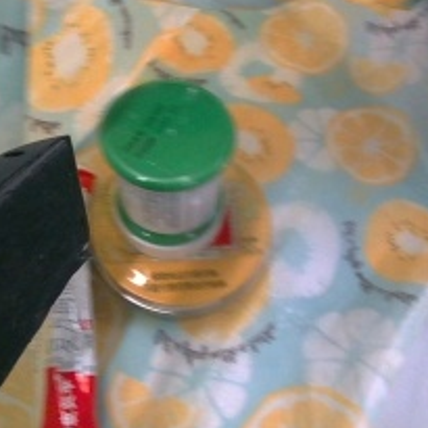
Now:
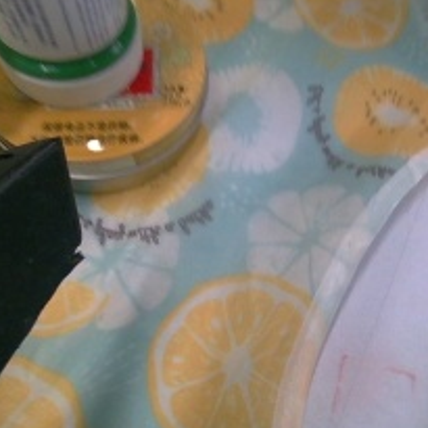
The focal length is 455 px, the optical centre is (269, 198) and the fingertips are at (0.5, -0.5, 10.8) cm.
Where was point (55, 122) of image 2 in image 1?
[161, 272]
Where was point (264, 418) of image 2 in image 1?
out of view
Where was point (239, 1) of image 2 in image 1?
[282, 144]
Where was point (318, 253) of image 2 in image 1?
[362, 370]
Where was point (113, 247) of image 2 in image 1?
[199, 366]
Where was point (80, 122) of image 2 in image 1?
[180, 271]
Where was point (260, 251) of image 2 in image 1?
[315, 366]
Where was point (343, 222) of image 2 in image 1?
[380, 344]
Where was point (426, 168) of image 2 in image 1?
out of view
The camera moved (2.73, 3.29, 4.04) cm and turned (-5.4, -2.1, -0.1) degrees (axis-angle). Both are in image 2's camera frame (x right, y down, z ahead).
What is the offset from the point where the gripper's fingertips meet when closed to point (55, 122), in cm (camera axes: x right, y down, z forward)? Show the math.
Match in image 1: (161, 272)
Lens distortion: small
Corrected for the turn = (161, 272) rotated by (5.4, 2.1, 0.1) degrees = (179, 228)
Disparity in x = 179 - 55 = 124 px
Pixels from centre = 179 - 269 = -90 px
Depth = (focal length * move right - pixels from centre * move ahead) / disparity = (455 * 2.73 - (-90) * 4.04) / 124 = (1242.15 - (-363.6)) / 124 = 1605.75 / 124 = 12.9 cm
Right of the camera = (x - centre x) * depth / focal length = (55 - 269) * 12.9 / 455 = -6.1 cm
Down from the camera = (y - centre y) * depth / focal length = (122 - 198) * 12.9 / 455 = -2.2 cm
From the fingertips = (right, down, depth) - fingertips = (-6.1, -2.2, 12.9) - (0.5, -0.5, 10.8) = (-6.6, -1.7, 2.1) cm
Between the fingers? no
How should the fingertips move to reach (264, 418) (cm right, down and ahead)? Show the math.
Match in image 1: out of view, so can't triangulate
Depth by eye: about 12.0 cm
Right of the camera = (x - centre x) * depth / focal length = (264 - 269) * 12.0 / 455 = -0.1 cm
Down from the camera = (y - centre y) * depth / focal length = (418 - 198) * 12.0 / 455 = 5.8 cm
From the fingertips = (right, down, depth) - fingertips = (-0.1, 5.8, 12.0) - (0.5, -0.5, 10.8) = (-0.6, 6.3, 1.2) cm
Between the fingers? no
